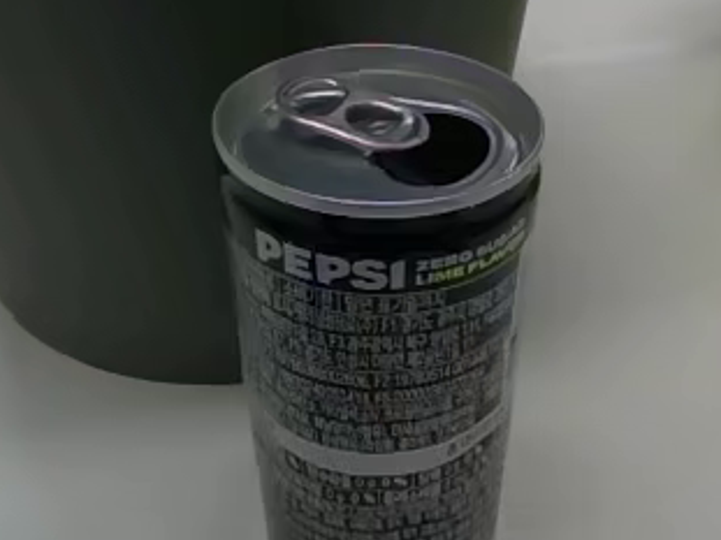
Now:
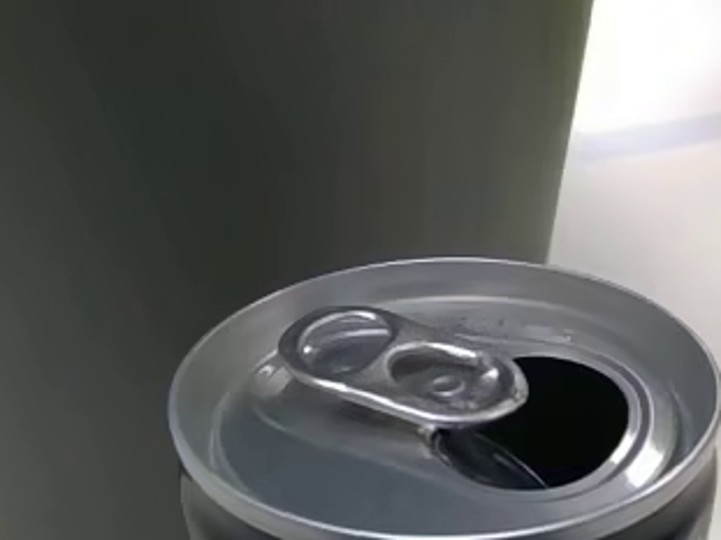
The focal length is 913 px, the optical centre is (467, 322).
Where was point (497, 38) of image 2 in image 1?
out of view
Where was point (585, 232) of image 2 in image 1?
hidden
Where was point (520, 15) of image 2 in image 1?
out of view
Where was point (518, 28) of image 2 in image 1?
out of view
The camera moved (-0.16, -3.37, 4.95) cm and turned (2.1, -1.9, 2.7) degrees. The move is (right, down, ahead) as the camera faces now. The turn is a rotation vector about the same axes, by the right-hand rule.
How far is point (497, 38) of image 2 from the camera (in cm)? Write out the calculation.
Match in image 1: out of view, so can't triangulate
Depth ≈ 13.8 cm
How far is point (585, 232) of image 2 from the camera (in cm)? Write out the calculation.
Match in image 1: hidden, so can't triangulate
Depth ≈ 31.2 cm
